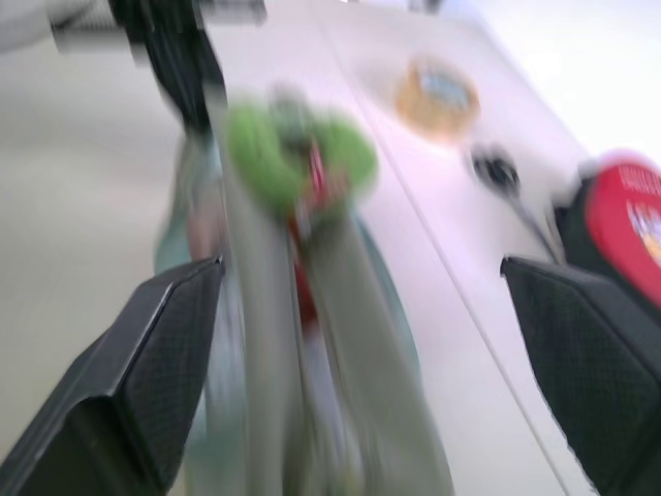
Which is the more faraway one, the green plush keychain at (x=294, y=155) or the spot at (x=395, y=133)?
Answer: the spot at (x=395, y=133)
Let me know the depth of the spot at (x=199, y=343).
Answer: 8.4 centimetres
What is the distance between the camera and the spot at (x=568, y=310)?
Answer: 7.5 centimetres
how far apart the spot at (x=191, y=317) and the green plush keychain at (x=294, y=155)
Answer: 11.7 centimetres
Hey, which is nearer the camera, the spot at (x=588, y=220) or the spot at (x=603, y=299)?
Answer: the spot at (x=603, y=299)
Let me know whether the spot at (x=586, y=364) is farther from the camera than 5 centimetres.
Answer: yes
the depth at the spot at (x=191, y=317)?
Answer: 8.0 centimetres
Determine the distance from the spot at (x=588, y=220) to the spot at (x=199, y=343).
Answer: 46.4 centimetres
